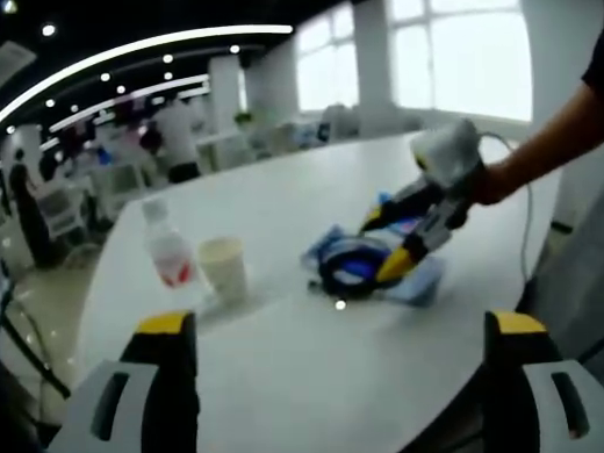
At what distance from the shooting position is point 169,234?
0.28 metres

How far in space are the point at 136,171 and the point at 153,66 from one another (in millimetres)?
4104

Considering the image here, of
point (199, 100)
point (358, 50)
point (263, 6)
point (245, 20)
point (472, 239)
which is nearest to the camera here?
point (472, 239)

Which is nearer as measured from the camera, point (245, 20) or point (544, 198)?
point (544, 198)

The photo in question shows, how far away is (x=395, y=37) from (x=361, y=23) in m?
0.60

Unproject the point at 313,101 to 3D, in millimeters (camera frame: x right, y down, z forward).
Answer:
(146, -2242, 4058)

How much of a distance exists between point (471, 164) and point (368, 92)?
3.27 meters

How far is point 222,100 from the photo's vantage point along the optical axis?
15.978 feet

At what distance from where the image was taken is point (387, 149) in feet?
3.95

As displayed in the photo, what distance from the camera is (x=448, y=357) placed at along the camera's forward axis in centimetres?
20.6

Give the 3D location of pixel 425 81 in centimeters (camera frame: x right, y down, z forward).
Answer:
(135.5, -164.4, 219.0)

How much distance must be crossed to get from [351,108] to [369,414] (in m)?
2.88

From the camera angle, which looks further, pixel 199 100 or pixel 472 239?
pixel 199 100

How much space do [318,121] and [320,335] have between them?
10.542 feet

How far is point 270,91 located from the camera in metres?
5.16

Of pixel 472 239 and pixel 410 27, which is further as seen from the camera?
pixel 410 27

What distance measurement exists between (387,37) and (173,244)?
3312mm

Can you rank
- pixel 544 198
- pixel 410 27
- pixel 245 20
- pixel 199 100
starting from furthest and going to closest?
pixel 199 100
pixel 245 20
pixel 410 27
pixel 544 198

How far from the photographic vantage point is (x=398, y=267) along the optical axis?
261mm

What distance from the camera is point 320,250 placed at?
1.359ft

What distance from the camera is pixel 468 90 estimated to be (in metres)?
1.79

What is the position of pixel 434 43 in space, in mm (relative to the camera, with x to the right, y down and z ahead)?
(1380, -2008, 1852)

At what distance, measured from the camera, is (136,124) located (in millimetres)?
2445
